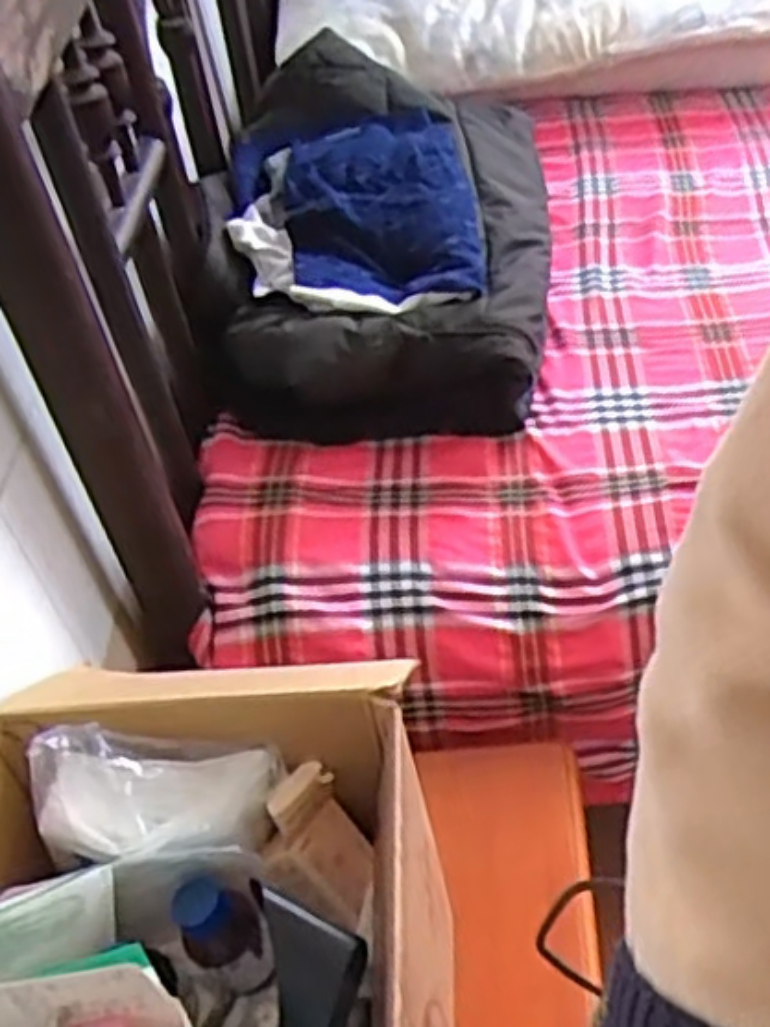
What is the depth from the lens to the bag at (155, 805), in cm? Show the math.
Edges: (30, 792), (285, 768)
Physical span across the view ≈ 15.4 cm
Span in pixels = √((285 − 30)² + (792 − 768)²) = 256 px
Focal length ≈ 1100 px
Depth = focal length × physical span / span in pixels = 1100 × 15.4 / 256 = 66.2 cm
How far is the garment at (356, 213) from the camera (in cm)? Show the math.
Edges: (224, 226), (483, 226)
Physical span across the view ≈ 25.8 cm
Span in pixels = 483 − 224 = 259 px
Depth = focal length × physical span / span in pixels = 1100 × 25.8 / 259 = 109.6 cm
